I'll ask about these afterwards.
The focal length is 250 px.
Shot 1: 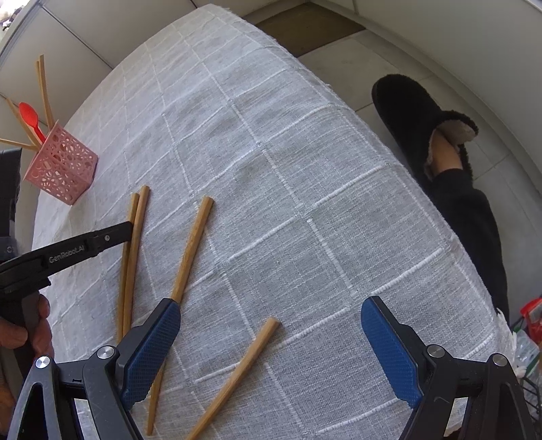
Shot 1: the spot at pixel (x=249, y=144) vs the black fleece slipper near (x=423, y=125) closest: The spot at pixel (x=249, y=144)
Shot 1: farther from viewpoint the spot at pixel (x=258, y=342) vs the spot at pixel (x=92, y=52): The spot at pixel (x=92, y=52)
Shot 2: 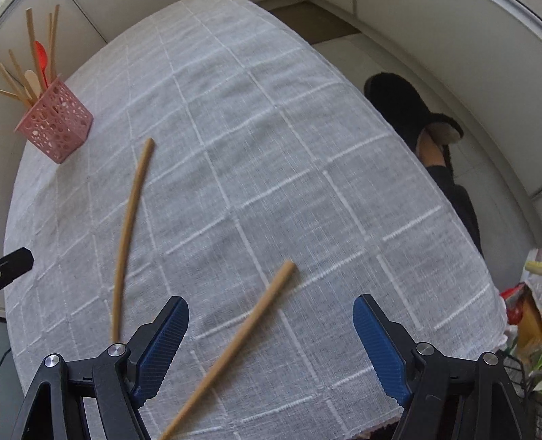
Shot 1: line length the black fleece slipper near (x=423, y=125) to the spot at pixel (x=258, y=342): 37.6 cm
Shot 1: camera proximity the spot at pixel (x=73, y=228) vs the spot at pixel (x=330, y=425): The spot at pixel (x=330, y=425)
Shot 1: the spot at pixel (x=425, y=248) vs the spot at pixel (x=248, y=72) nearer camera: The spot at pixel (x=425, y=248)
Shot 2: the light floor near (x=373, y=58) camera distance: 59.0 cm
